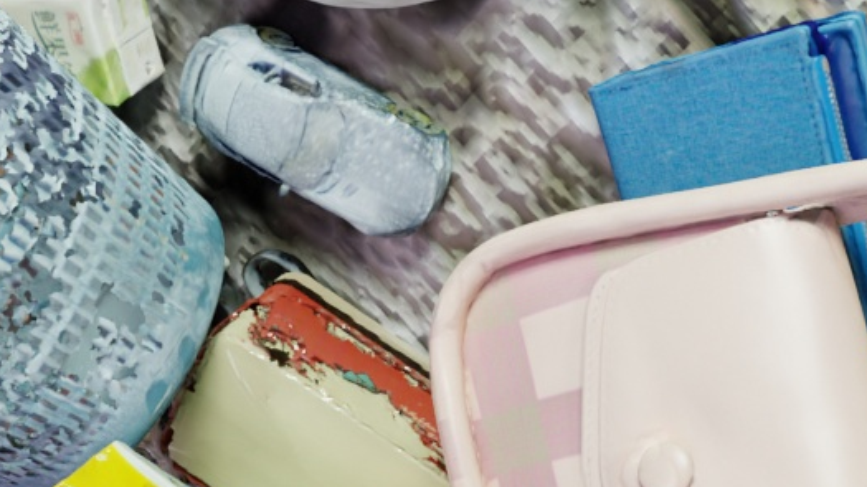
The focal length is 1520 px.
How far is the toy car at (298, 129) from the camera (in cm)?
62.7
